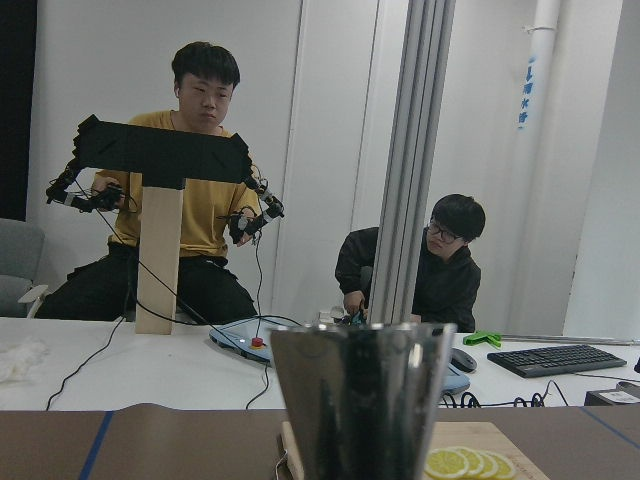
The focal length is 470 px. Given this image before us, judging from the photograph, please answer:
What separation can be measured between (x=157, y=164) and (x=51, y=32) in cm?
151.9

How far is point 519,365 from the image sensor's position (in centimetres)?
127.7

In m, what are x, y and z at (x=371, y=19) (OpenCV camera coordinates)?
(0.282, -1.234, 2.570)

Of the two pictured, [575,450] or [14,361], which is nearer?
[575,450]

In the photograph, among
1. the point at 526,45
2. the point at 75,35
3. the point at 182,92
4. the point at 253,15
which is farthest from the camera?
the point at 526,45

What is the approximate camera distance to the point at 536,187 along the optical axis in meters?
2.609

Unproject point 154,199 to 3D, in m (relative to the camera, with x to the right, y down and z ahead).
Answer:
(-0.432, -0.112, 1.211)

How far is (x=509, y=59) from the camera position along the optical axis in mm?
2773

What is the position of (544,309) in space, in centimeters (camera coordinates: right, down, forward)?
(120.1, 35.9, 249.2)

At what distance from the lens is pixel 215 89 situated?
4.561ft

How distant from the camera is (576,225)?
2.345 metres

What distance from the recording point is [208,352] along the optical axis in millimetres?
1181

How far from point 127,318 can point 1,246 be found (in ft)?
3.543

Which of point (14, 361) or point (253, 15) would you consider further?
point (253, 15)

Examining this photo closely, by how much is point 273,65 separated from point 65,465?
2.283 meters

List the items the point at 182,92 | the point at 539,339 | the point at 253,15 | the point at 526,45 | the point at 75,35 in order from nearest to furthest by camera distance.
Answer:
the point at 182,92
the point at 539,339
the point at 75,35
the point at 253,15
the point at 526,45

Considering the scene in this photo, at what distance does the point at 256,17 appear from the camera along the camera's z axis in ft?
7.934

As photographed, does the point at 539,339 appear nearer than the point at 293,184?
Yes

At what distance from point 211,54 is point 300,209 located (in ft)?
4.442

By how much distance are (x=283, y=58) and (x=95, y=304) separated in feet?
5.499

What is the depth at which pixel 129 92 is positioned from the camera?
7.585 ft

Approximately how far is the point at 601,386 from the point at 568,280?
1.265 m

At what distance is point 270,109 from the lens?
8.230ft
